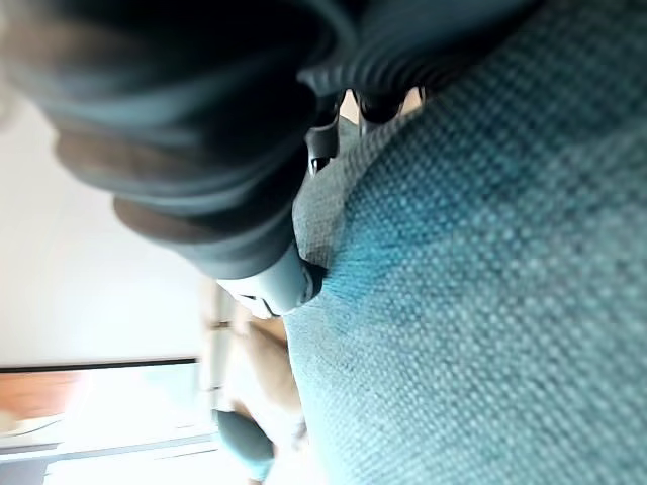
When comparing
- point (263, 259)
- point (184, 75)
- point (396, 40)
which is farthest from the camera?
point (263, 259)

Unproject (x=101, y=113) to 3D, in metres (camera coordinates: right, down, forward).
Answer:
(-0.033, -0.023, 0.051)

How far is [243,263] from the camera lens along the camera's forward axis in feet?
0.279

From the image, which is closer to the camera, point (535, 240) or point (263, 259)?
point (535, 240)

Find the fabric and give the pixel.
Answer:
(485, 304)

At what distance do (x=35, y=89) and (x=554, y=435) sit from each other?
119mm

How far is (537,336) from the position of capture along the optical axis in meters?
0.069

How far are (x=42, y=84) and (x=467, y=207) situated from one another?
88 mm

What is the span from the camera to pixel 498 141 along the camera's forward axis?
7.2 cm

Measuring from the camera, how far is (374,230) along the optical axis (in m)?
0.109

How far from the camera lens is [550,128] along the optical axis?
63 mm

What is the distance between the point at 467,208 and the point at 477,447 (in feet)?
0.209

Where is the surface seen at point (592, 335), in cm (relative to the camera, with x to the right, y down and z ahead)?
(5.5, 1.5, 6.1)

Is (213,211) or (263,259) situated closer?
(213,211)

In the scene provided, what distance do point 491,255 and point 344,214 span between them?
0.058 metres

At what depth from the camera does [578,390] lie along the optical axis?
2.54 inches

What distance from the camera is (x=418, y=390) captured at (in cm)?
10.2

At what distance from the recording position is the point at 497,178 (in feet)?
0.238
